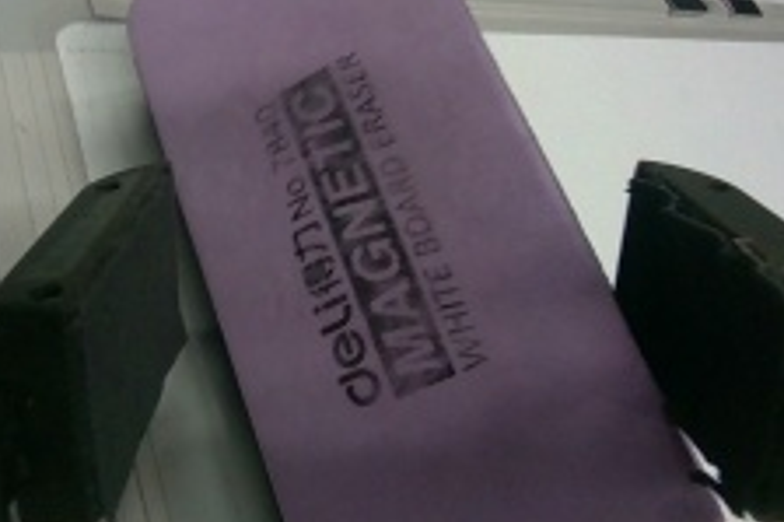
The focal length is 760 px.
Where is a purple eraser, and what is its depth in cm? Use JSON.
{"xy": [481, 464], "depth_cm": 8.2}
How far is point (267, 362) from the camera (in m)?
0.10
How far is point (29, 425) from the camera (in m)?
0.07
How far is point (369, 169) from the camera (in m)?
0.09
